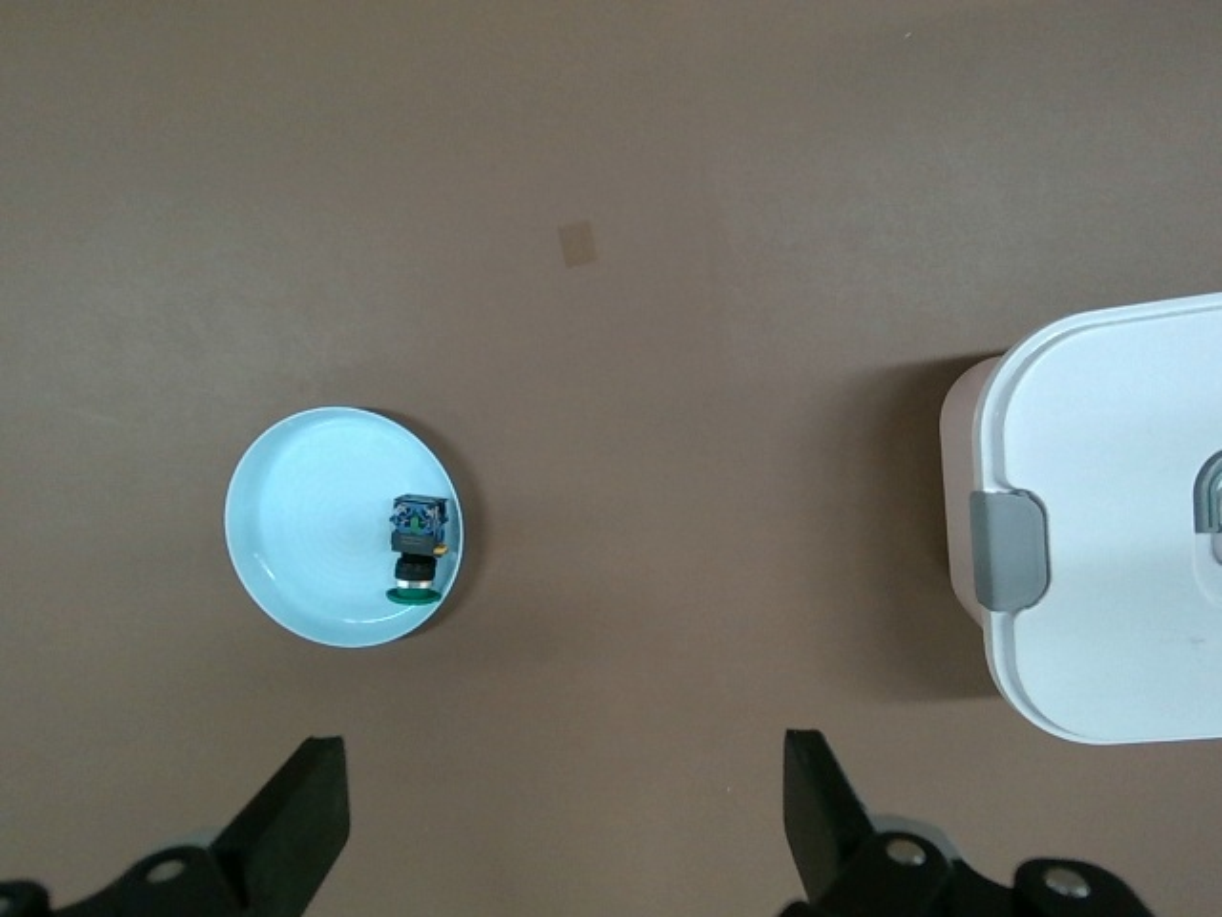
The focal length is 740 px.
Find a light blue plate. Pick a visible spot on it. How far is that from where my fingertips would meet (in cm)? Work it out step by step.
Where the fingertips would meet: at (570, 746), depth ≈ 16.4 cm
Light blue plate: at (316, 486), depth ≈ 56.7 cm
Ahead = object depth - fingertip depth = 56.7 - 16.4 = 40.3 cm
Right of the fingertips ≈ -22.1 cm
Down from the fingertips ≈ -4.7 cm
Distance = √(ahead² + right² + down²) = √(40.3² + (-22.1)² + (-4.7)²) = 46.2 cm
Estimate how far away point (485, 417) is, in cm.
55.3
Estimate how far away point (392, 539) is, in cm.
53.7
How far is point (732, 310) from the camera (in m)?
0.529
